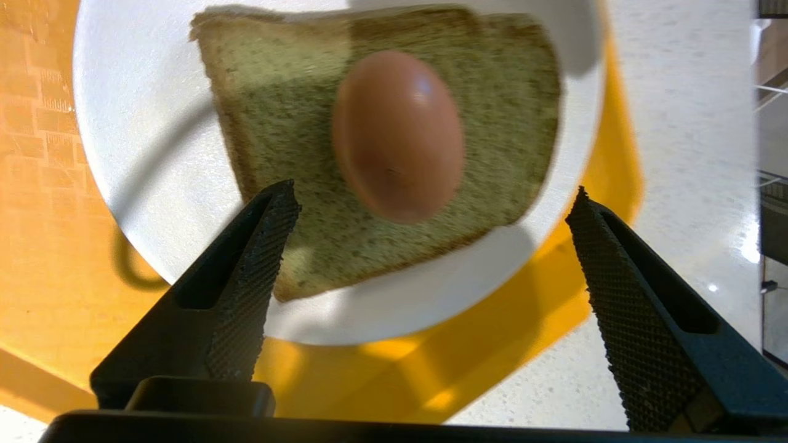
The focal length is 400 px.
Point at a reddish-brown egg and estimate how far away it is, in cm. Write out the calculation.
Position in the image: (396, 136)
Edges: (376, 52), (419, 221)
Size in the image = √((419 − 376)² + (221 − 52)²) = 174 px
Actual size ≈ 5.8 cm
Depth = focal length × actual size ÷ size in the image = 400 × 5.8 ÷ 174 = 13.3 cm
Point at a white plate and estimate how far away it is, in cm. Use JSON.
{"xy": [142, 154], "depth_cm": 13.8}
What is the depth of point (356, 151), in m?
0.129
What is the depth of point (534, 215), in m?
0.198
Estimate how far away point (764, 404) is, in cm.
6.3
